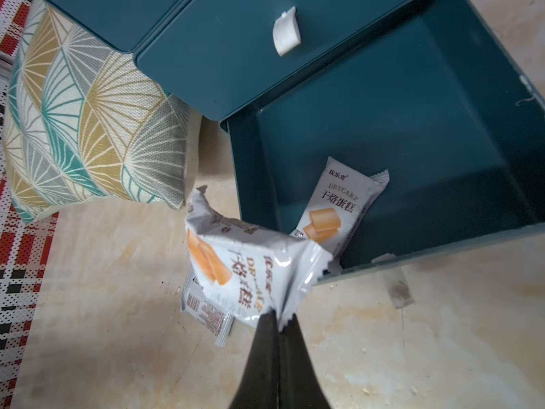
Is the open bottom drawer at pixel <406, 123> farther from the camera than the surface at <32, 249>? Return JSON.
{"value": false}
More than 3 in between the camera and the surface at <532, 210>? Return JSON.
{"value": true}
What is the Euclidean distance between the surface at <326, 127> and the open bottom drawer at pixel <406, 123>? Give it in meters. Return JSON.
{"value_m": 0.071}
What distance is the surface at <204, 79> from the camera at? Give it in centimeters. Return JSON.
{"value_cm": 16.5}
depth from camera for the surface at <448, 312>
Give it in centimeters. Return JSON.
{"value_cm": 15.5}
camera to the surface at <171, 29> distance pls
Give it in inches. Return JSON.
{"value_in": 5.2}
